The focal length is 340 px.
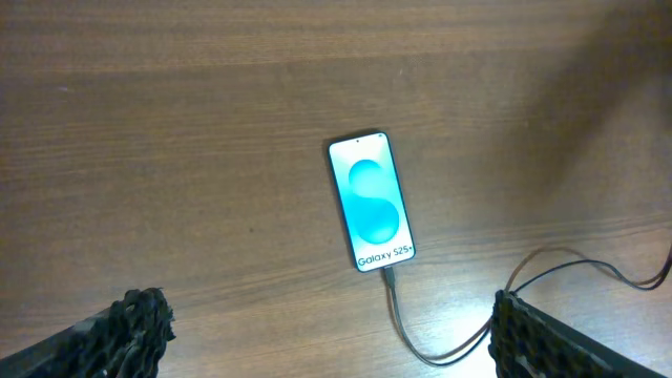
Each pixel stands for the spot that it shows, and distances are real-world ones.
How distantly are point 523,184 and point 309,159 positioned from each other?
287mm

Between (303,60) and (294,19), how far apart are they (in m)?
0.050

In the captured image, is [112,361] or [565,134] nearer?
[112,361]

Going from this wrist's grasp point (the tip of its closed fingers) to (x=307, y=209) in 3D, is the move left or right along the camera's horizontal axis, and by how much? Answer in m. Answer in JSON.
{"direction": "left", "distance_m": 0.034}

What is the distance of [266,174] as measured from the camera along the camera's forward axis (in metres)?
0.396

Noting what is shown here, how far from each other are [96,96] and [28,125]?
72 mm

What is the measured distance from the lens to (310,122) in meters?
0.406

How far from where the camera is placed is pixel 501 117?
44.9 centimetres

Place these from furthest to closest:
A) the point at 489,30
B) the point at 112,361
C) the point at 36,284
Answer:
1. the point at 489,30
2. the point at 36,284
3. the point at 112,361

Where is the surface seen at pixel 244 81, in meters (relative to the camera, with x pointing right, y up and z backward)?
(-0.107, 0.126, -0.394)

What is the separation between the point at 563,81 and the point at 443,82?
17.9 cm

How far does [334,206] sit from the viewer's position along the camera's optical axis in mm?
409

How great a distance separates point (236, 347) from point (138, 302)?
34.4 centimetres

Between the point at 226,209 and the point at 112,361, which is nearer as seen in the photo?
the point at 112,361

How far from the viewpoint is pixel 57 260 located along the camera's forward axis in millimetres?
357

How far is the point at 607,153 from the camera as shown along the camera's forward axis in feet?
1.560

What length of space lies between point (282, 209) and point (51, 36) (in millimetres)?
309

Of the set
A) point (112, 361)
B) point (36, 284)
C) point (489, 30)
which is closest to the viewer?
point (112, 361)

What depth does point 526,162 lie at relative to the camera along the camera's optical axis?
45.4cm

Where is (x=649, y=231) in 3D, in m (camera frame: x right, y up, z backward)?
(0.449, -0.060, -0.484)

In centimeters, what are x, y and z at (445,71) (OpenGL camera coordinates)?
(14.0, 15.2, -43.7)

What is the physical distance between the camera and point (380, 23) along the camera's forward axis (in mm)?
424

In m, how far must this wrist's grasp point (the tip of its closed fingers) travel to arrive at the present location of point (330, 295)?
0.323

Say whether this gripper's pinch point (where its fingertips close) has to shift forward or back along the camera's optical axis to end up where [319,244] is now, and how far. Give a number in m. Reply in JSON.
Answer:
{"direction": "forward", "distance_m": 0.309}

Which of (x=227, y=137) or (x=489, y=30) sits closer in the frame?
(x=227, y=137)

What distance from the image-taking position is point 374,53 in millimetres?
421

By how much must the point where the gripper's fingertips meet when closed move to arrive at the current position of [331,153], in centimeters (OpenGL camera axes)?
(-0.6, 7.6, -30.7)
